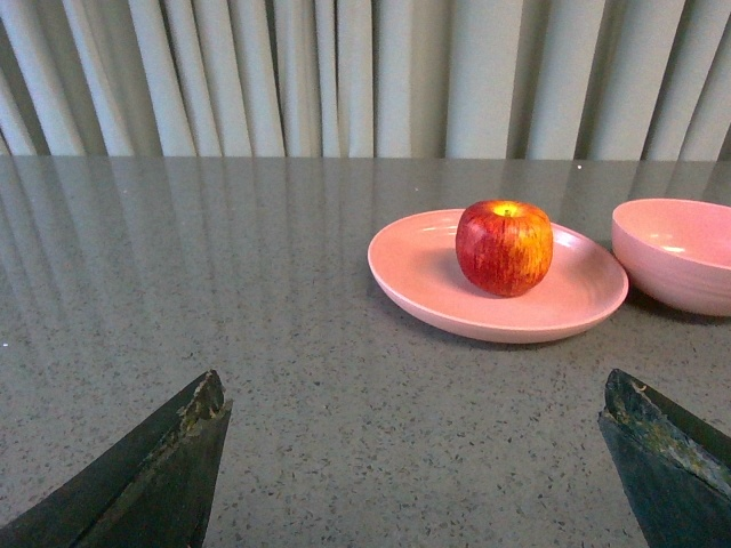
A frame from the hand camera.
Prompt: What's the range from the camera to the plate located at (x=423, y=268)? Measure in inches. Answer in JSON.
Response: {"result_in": 15.0}

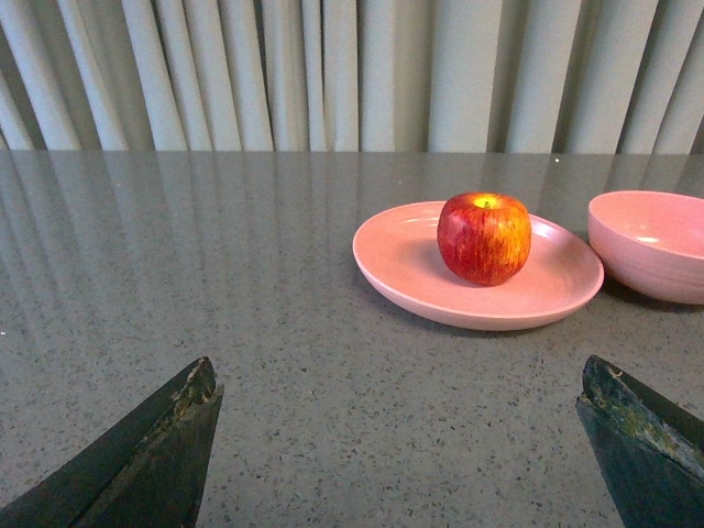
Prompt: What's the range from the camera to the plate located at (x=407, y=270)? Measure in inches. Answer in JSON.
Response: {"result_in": 14.4}

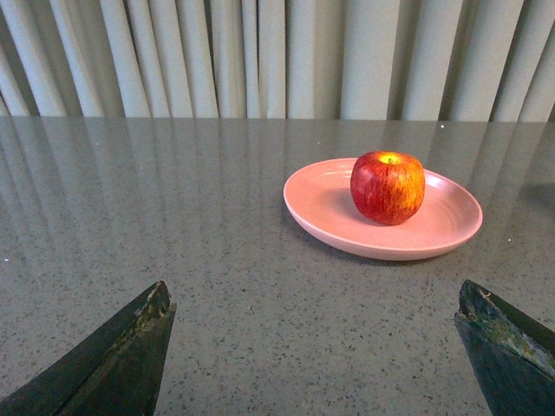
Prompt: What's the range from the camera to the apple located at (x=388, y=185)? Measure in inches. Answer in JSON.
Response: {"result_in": 12.2}

